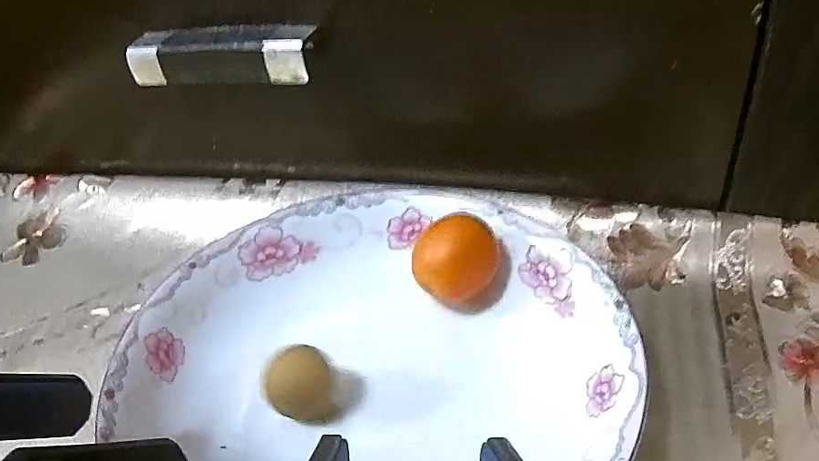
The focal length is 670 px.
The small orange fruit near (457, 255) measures 3.3 cm across.
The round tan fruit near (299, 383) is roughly 2.5 cm across.
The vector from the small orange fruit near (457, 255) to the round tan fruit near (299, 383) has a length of 7.4 cm.
